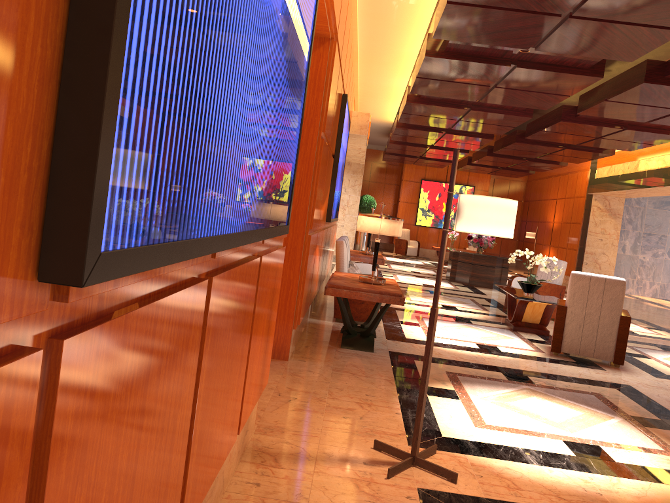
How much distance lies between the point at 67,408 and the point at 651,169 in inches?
588

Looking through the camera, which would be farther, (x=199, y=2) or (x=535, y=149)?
(x=535, y=149)

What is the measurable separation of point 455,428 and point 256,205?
2.52m

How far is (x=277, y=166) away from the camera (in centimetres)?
211

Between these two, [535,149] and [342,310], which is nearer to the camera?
[342,310]

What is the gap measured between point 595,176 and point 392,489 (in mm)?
15985

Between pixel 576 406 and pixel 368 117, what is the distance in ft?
23.9

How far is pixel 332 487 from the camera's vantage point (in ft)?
8.75

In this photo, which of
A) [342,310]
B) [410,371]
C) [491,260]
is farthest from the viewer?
[491,260]

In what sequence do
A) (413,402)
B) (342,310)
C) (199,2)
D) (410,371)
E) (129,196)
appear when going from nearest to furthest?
(129,196), (199,2), (413,402), (410,371), (342,310)

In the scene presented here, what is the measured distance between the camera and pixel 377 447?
3.16 metres

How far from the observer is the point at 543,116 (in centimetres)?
1092

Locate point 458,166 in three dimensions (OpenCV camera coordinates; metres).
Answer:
(4.31, -2.17, 20.26)

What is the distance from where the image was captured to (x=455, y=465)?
10.2ft

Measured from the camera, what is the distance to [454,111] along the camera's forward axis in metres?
10.2

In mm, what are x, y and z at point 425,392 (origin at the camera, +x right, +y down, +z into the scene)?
(470, 852, 3009)

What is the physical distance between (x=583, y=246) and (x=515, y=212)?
15350 mm

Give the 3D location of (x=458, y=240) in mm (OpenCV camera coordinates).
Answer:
(4586, 437, 21560)

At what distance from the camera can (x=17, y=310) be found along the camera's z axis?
0.67 meters

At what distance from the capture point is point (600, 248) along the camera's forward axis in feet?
54.8

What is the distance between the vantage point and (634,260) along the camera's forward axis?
16820 millimetres

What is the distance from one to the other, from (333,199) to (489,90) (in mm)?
3447

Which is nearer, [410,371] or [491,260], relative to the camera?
[410,371]
